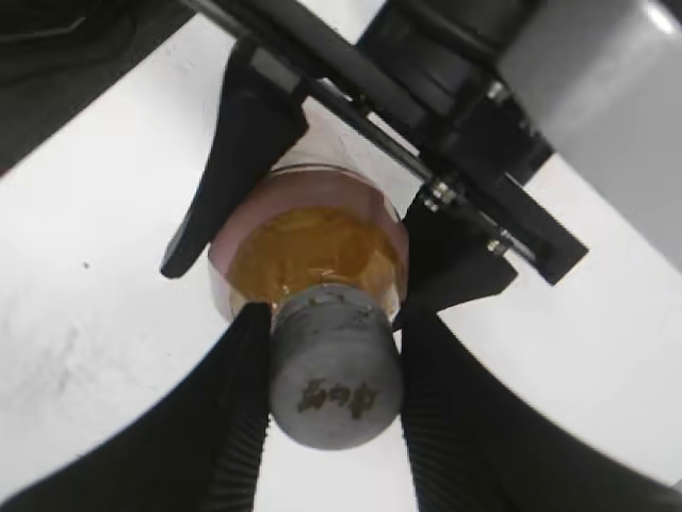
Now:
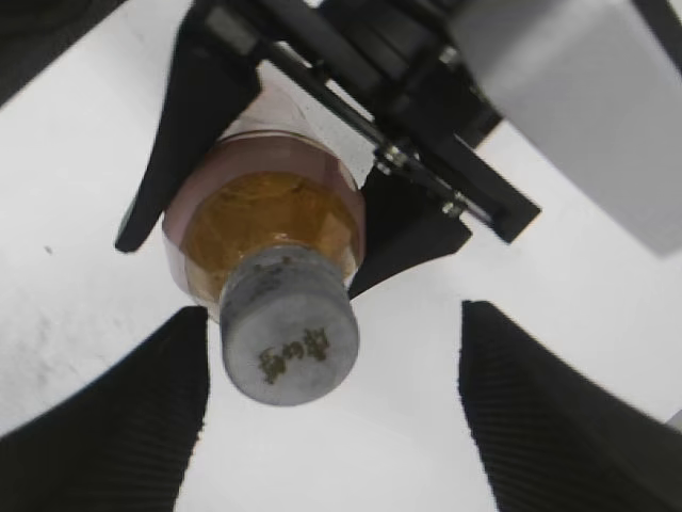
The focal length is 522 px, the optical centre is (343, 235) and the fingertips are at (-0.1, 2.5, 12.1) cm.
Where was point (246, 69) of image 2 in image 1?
[292, 107]
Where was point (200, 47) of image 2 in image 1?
[246, 88]
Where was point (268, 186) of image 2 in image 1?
[314, 219]
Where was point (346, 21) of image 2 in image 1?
[390, 59]
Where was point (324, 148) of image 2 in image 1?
[369, 183]
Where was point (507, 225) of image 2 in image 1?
[553, 265]
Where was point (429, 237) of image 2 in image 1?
[475, 274]
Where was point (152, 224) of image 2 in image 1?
[199, 251]
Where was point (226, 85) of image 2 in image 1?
[272, 122]
